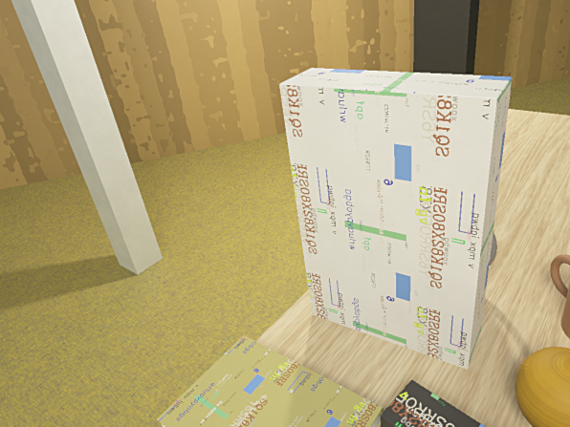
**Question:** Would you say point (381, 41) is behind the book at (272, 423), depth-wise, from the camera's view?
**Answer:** Yes.

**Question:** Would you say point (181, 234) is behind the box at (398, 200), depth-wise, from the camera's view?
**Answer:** Yes.

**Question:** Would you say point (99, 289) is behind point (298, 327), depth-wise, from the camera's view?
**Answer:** Yes.

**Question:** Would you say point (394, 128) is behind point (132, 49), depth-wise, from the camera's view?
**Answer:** No.

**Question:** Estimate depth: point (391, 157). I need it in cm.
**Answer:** Somewhere near 37.4 cm.

